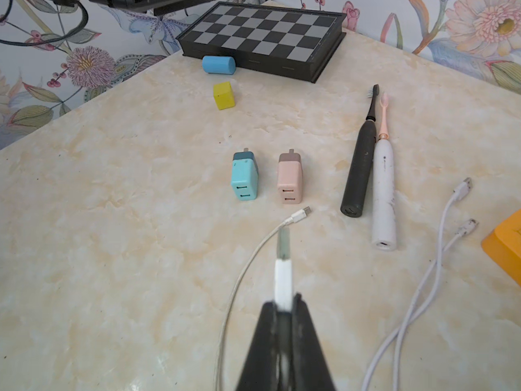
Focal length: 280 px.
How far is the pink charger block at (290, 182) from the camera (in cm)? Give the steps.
True size ≈ 6.2 cm
Edge pixels: (290, 149), (290, 203)
Size in the image = 203 - 149 = 54 px
Depth = focal length × true size / size in the image = 280 × 6.2 / 54 = 32.1 cm
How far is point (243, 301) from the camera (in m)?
0.28
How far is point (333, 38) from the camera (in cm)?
51.0
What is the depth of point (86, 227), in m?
0.37
